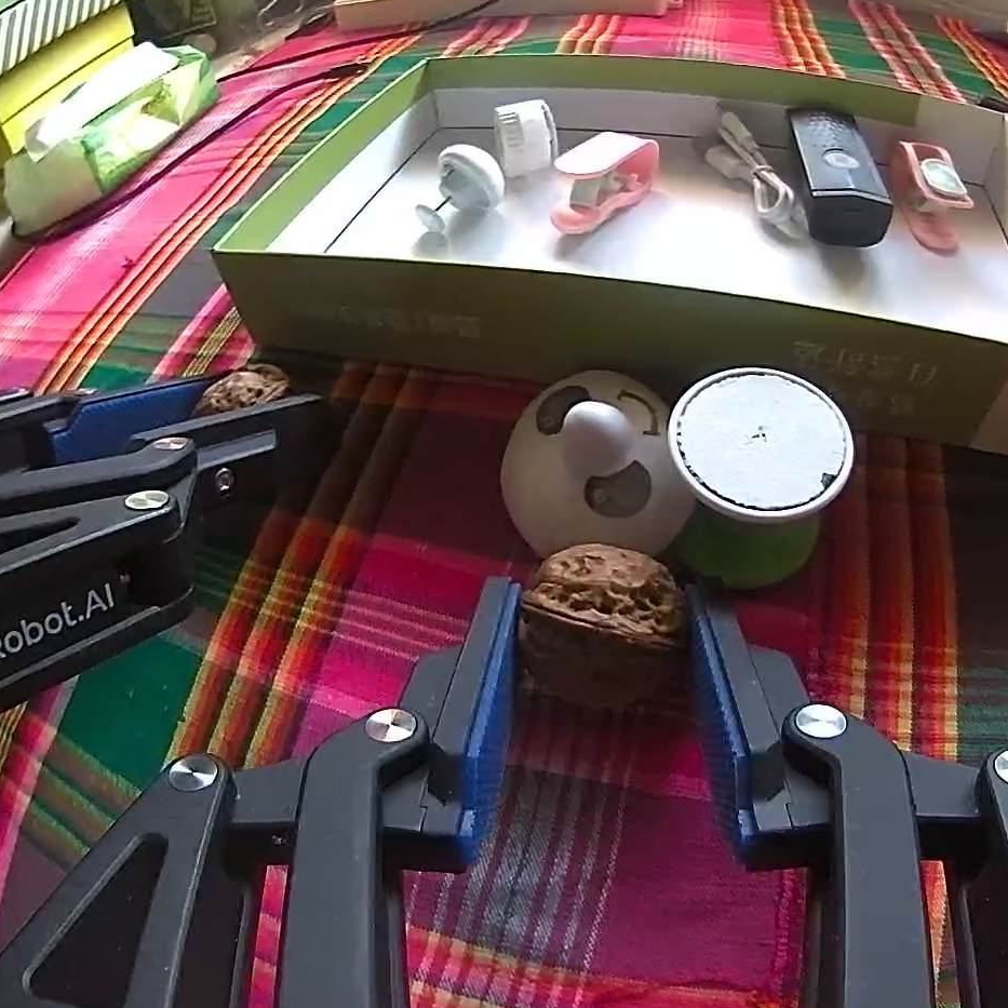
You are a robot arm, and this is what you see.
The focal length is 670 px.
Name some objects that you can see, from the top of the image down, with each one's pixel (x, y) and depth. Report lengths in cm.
- white round plastic object: [525, 131]; 21.3 cm
- pink plastic clip: [610, 173]; 20.1 cm
- white round plastic object: [471, 178]; 20.2 cm
- pink plastic clip: [926, 184]; 19.1 cm
- black remote control: [842, 192]; 18.2 cm
- white plastic knob: [596, 439]; 12.7 cm
- white round plastic object: [752, 445]; 11.5 cm
- white round plastic object: [589, 460]; 12.8 cm

